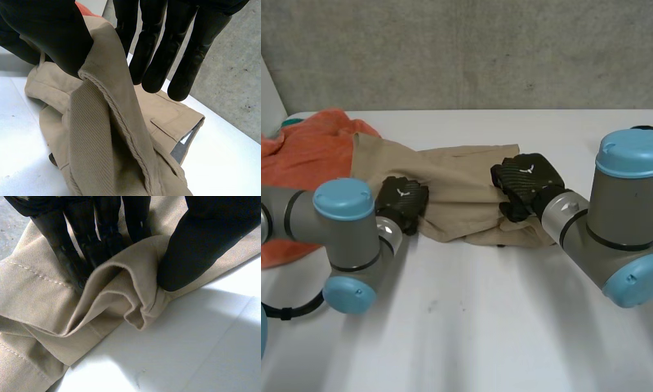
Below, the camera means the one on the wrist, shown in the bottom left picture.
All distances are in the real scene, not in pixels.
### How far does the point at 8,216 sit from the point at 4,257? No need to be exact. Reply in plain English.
Somewhere around 114 millimetres.

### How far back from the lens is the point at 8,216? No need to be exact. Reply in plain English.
Approximately 458 millimetres.

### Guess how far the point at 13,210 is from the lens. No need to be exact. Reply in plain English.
462 millimetres or so.

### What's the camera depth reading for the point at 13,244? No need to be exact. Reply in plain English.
Roughly 472 millimetres from the viewpoint.

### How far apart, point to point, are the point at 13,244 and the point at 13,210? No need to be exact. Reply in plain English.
Approximately 93 millimetres.

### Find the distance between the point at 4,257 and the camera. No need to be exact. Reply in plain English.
Maybe 467 millimetres.

